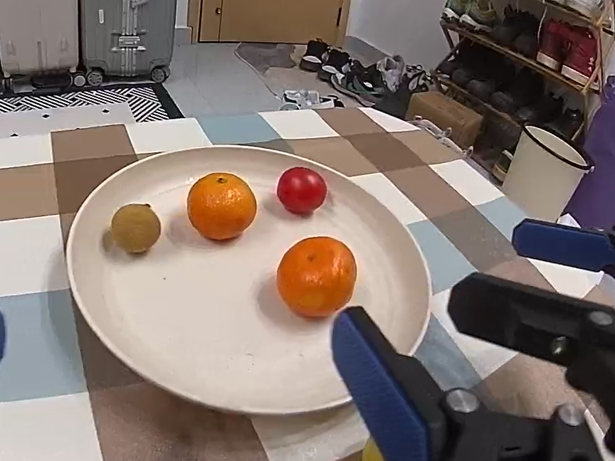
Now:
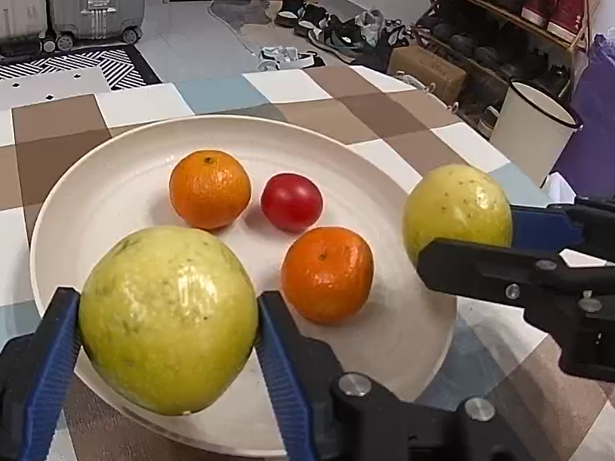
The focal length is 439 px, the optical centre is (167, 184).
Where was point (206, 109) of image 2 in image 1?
[223, 141]
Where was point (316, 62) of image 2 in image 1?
[336, 105]
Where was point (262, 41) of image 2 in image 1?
[285, 84]
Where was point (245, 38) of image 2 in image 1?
[270, 80]
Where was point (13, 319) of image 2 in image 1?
[46, 303]
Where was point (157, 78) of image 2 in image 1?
[181, 114]
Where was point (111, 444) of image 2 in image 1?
[124, 407]
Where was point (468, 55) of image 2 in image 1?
[485, 100]
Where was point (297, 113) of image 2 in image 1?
[306, 148]
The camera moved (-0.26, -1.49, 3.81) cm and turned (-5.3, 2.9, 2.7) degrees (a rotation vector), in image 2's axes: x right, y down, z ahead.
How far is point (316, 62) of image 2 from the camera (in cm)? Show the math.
In image 1: (336, 105)
Lens distortion: too large to triangulate
Depth ≈ 125.4 cm
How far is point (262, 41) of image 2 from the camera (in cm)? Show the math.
In image 1: (285, 84)
Lens distortion: too large to triangulate
Depth ≈ 166.8 cm
